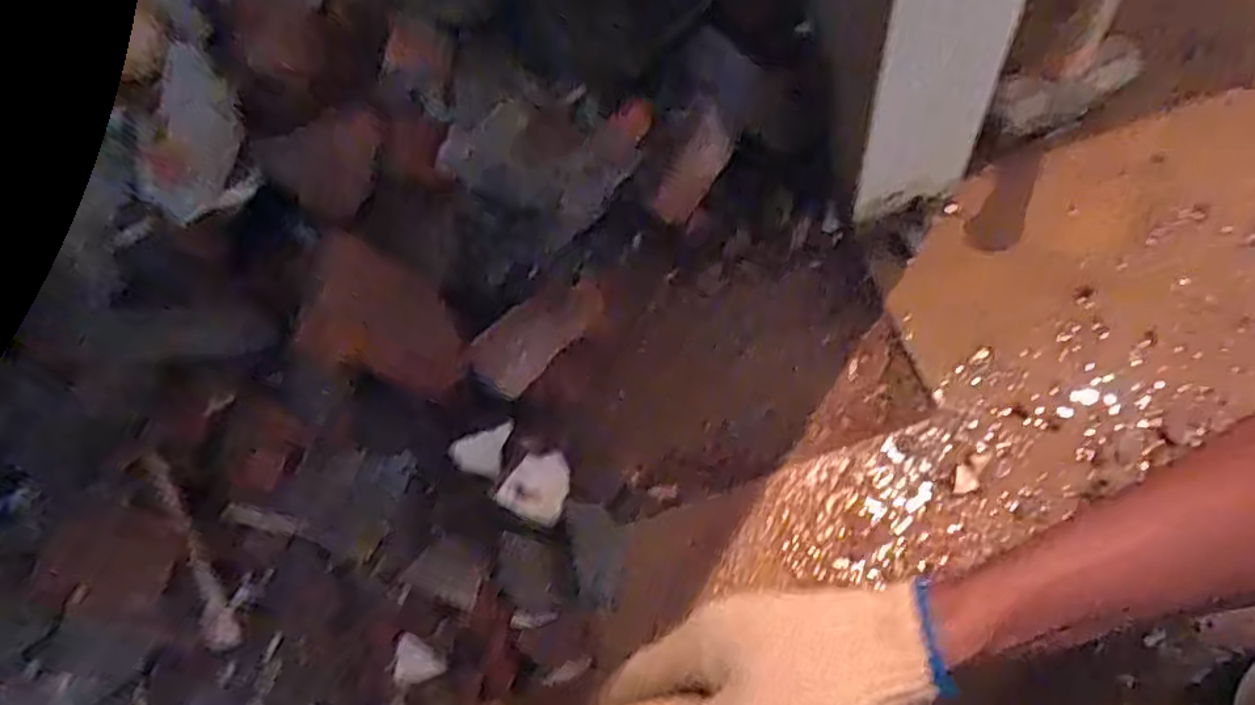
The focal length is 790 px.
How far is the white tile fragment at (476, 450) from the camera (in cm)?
52.0
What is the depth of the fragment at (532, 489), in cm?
51.0
